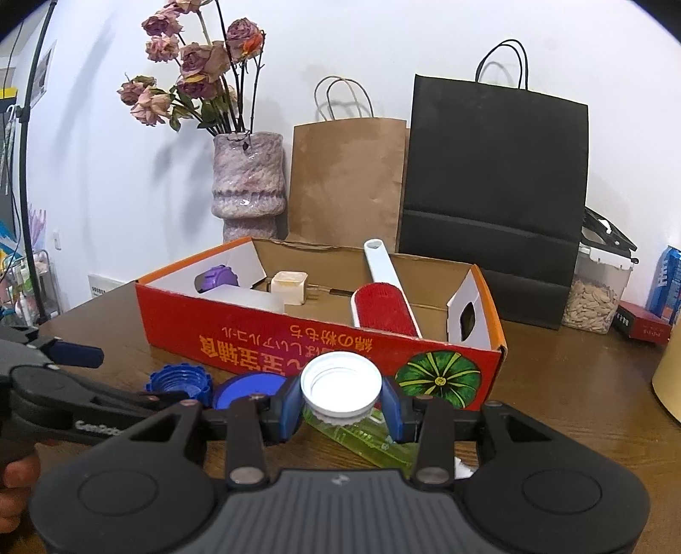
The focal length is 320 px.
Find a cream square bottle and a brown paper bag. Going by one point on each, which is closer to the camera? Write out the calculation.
Cream square bottle: at (290, 284), depth: about 39.9 cm
Brown paper bag: at (345, 179), depth: about 46.8 cm
Compare the depths: 39.9 < 46.8
Closer to the camera: cream square bottle
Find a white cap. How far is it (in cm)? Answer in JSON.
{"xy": [341, 382], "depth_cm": 14.3}
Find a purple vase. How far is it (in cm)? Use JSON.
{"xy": [249, 179], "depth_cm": 47.1}
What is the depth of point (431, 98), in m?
0.348
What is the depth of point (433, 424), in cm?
8.0
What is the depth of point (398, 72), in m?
0.426
